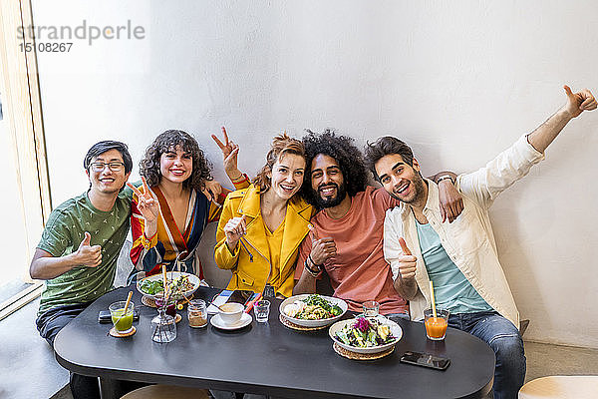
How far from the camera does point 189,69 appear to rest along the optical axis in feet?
10.9

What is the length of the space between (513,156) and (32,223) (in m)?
2.82

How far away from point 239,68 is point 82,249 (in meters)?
1.24

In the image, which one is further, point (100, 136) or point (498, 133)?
point (100, 136)

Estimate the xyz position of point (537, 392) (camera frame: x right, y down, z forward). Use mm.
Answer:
(895, 723, 2291)

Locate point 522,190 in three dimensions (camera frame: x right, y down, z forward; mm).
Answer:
(1102, -47, 3010)

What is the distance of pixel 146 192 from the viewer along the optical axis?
3.08m

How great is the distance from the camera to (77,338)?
93.7 inches

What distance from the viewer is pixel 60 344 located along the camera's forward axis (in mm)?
2338

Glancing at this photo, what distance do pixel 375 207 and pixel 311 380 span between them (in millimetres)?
1189

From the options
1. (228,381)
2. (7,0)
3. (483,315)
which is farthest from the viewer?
(7,0)

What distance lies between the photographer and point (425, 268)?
2.90 meters

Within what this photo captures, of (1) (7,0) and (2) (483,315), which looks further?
(1) (7,0)

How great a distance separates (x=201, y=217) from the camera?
327 cm

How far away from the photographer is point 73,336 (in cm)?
239

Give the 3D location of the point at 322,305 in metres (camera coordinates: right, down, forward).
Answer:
(0.10, 0.44, 2.51)

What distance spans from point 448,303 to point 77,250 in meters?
1.76

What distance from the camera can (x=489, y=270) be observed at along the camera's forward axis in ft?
9.29

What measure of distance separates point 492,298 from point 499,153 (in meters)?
0.71

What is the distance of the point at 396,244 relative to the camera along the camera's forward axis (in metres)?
2.94

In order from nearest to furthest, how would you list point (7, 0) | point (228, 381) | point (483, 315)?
point (228, 381) → point (483, 315) → point (7, 0)

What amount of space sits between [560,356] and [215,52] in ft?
7.71

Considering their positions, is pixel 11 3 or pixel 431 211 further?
pixel 11 3
